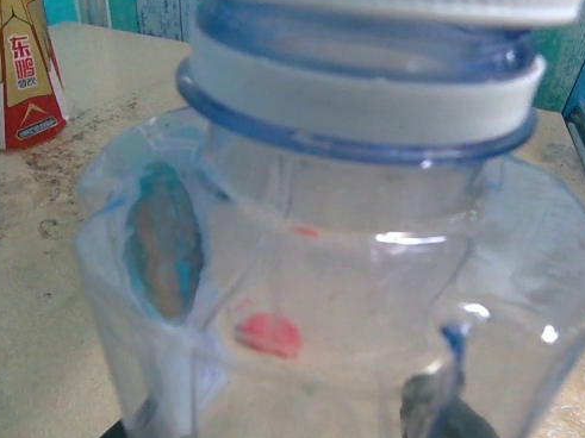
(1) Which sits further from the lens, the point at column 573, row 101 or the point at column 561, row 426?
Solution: The point at column 573, row 101
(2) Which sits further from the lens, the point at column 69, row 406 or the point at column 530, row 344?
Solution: The point at column 530, row 344
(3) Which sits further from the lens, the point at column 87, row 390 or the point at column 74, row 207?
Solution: The point at column 74, row 207
